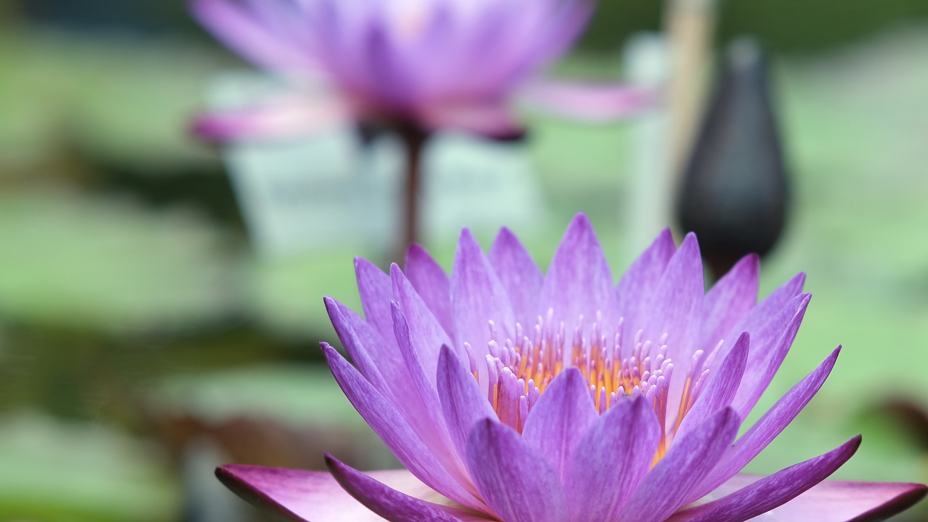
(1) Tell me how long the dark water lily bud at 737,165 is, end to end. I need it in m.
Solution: 0.056 meters
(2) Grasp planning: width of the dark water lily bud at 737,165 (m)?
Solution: 0.024 meters
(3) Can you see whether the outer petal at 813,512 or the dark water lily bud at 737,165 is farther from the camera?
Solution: the dark water lily bud
